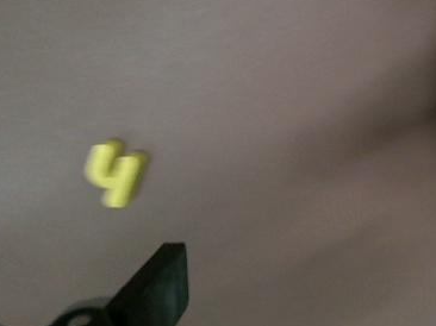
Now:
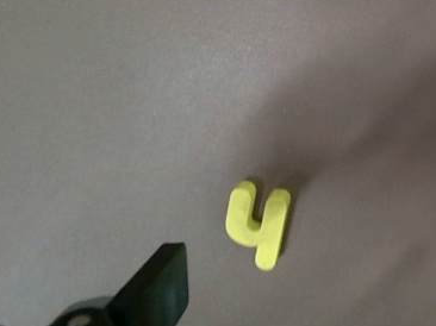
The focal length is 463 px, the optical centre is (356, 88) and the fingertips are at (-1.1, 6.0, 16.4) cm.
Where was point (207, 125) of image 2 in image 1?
[98, 89]
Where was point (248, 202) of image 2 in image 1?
[110, 155]
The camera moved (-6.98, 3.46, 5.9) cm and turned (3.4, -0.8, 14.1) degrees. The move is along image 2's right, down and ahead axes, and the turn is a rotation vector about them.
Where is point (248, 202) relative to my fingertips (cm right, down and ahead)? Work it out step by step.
In image 1: (110, 155)
Lens distortion: small
Corrected for the turn = (110, 155) rotated by (-3.4, 0.8, -14.1) degrees = (142, 240)
Disparity in x = 142 - 248 = -106 px
Pixels from centre = 142 - 356 = -214 px
Depth = (focal length × move right - pixels from centre × move ahead) / disparity = (463 × (-6.98) - (-214) × 5.9) / (-106) = (-3231.74 - (-1262.6)) / (-106) = -1969.14 / (-106) = 18.6 cm
Right of the camera = (x - centre x) × depth / focal length = (248 - 356) × 18.6 / 463 = -4.3 cm
Down from the camera = (y - centre y) × depth / focal length = (202 - 88) × 18.6 / 463 = 4.6 cm
From the fingertips = (right, down, depth) - fingertips = (-4.3, 4.6, 18.6) - (-1.1, 6.0, 16.4) = (-3.2, -1.4, 2.2) cm
Would closing now pinch that exact spot? no
